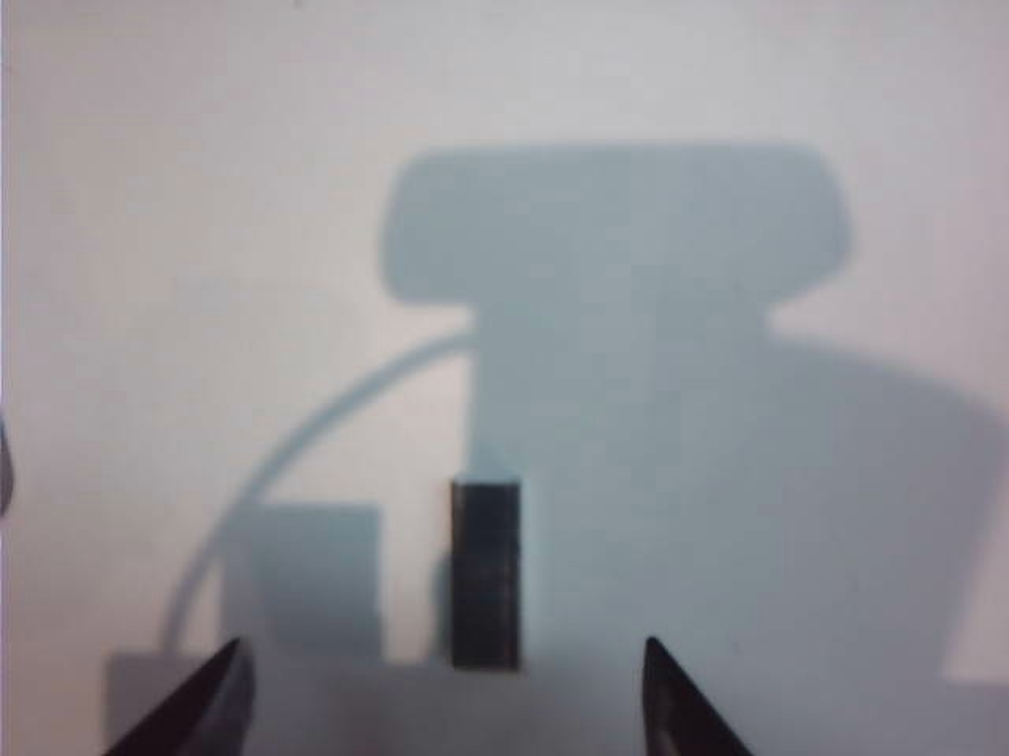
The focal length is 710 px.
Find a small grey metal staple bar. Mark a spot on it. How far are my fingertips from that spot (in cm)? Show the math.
Where the fingertips would meet: at (446, 654), depth: about 9.6 cm
Small grey metal staple bar: at (484, 572), depth: about 13.1 cm
Ahead = object depth - fingertip depth = 13.1 - 9.6 = 3.5 cm
Right of the fingertips: about 0.4 cm
Down from the fingertips: about -0.1 cm
Total distance = sqrt(ahead^2 + right^2 + down^2) = sqrt(3.5^2 + 0.4^2 + (-0.1)^2) = 3.5 cm
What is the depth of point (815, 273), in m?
0.130
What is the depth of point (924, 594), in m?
0.132
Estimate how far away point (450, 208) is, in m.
0.133
